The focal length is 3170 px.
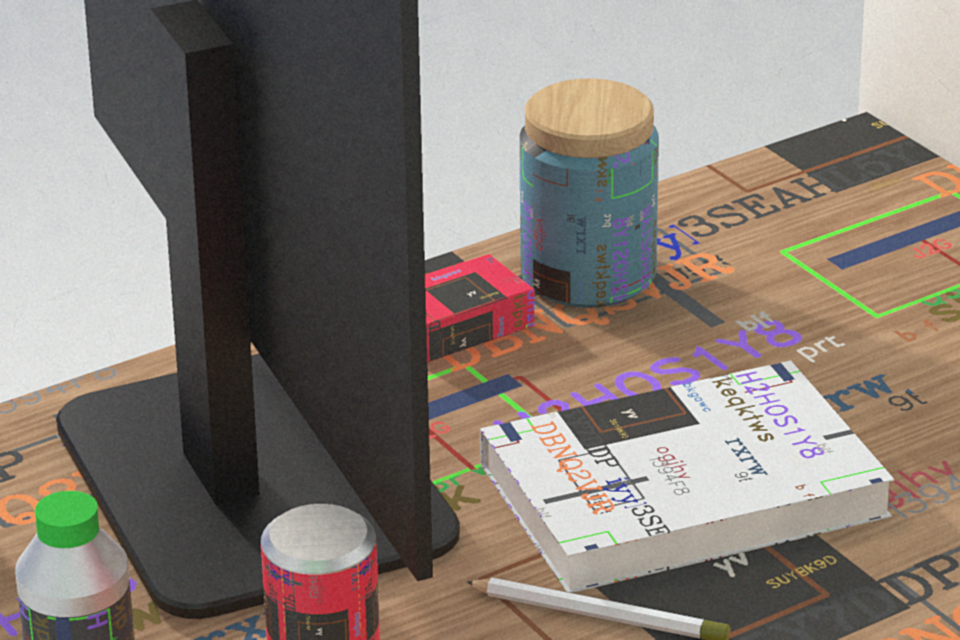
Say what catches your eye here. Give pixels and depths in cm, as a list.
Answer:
- book (683, 475): 168.9 cm
- pencil (603, 609): 161.7 cm

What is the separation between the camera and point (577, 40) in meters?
4.070

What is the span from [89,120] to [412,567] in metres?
2.489

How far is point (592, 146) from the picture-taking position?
1824 millimetres

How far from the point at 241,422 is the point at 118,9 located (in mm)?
256

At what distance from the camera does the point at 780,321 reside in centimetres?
186.8

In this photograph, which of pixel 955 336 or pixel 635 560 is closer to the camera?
pixel 635 560

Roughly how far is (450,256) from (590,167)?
145mm

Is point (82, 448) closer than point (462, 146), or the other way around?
point (82, 448)

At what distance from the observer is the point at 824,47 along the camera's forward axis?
4044 millimetres

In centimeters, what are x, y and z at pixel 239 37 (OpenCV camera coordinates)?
(-11.8, -13.9, 155.5)

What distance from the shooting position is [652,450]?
1710 mm

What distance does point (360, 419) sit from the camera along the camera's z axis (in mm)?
1505

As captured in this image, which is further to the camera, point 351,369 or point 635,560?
point 635,560

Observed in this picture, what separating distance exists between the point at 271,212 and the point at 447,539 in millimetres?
213

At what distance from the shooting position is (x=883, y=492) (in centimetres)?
168.8

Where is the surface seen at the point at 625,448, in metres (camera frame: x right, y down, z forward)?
(0.079, 0.069, 1.712)

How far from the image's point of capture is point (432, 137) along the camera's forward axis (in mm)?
3851
